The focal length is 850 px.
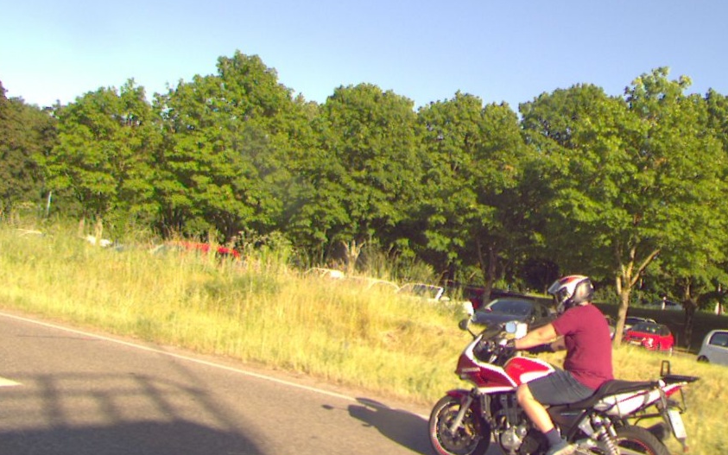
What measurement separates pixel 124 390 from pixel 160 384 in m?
0.71

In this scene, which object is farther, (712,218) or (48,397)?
(712,218)

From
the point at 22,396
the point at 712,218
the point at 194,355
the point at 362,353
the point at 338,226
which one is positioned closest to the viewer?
the point at 22,396

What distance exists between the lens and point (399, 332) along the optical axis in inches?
634

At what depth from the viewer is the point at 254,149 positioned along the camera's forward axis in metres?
49.2

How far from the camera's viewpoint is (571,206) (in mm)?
33932

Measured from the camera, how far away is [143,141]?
54.4 meters

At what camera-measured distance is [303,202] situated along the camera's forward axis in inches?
1794

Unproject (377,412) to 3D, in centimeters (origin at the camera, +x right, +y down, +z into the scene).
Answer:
(17, 197, 938)

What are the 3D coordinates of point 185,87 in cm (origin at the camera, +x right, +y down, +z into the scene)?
(-1159, -883, 5858)

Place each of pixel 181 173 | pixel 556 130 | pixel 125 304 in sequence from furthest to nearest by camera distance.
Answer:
pixel 556 130, pixel 181 173, pixel 125 304

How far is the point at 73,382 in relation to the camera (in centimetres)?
910

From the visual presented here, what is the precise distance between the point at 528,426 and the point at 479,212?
33.6 m

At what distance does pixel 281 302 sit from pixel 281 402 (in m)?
8.53

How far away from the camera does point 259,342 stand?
12888mm

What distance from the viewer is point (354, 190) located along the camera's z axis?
4440 cm

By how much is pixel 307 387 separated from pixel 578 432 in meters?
5.07

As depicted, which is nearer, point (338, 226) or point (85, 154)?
point (338, 226)

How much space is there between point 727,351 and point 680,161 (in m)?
13.0

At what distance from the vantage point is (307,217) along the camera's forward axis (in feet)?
148

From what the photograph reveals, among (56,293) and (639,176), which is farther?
(639,176)

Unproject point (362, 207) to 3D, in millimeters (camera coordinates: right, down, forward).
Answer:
(28, -946, 44057)

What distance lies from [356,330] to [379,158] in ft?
97.9
